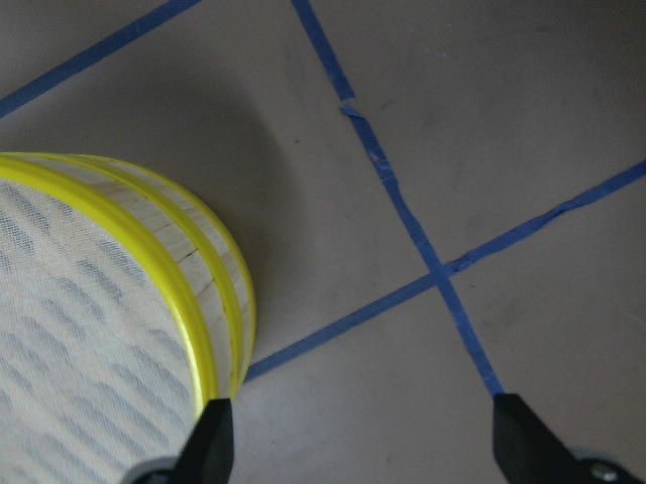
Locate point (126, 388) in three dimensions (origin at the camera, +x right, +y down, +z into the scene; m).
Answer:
(-0.104, 0.077, 0.245)

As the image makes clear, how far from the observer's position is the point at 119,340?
24.0cm

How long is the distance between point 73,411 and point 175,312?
0.338ft

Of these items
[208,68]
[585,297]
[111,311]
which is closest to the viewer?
[111,311]

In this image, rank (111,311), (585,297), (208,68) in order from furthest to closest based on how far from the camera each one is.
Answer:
(585,297) > (208,68) > (111,311)

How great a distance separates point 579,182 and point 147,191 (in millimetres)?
273

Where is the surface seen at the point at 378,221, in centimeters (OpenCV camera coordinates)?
(3.6, -1.4, 31.9)

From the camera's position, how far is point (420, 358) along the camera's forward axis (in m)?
0.334

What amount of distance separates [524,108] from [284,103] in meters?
0.157

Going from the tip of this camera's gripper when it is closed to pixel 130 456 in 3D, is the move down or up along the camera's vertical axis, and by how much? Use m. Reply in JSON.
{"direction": "down", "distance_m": 0.057}

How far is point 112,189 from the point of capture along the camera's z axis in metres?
0.210

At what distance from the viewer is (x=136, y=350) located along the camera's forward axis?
0.241 m

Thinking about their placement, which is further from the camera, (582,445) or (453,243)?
(582,445)

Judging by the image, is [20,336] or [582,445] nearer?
[20,336]

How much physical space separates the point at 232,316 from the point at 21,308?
0.345 ft

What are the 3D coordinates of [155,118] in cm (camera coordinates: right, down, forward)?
(-11.1, -8.1, 30.8)

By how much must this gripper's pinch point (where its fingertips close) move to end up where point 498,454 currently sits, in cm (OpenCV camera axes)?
(4.2, 0.8, -1.5)

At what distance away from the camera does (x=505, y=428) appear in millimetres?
138

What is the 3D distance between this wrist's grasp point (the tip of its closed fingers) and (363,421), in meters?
0.196

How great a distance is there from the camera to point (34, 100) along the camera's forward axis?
12.03 inches

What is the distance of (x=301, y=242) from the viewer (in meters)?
0.320

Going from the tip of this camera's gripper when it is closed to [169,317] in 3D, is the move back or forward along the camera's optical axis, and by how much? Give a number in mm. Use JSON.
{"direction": "forward", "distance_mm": 78}

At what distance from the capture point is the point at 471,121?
1.013ft

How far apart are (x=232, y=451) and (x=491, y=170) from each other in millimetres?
244

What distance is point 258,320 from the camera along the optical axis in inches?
12.93

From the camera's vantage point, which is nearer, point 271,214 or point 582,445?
point 271,214

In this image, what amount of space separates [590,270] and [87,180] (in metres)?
0.315
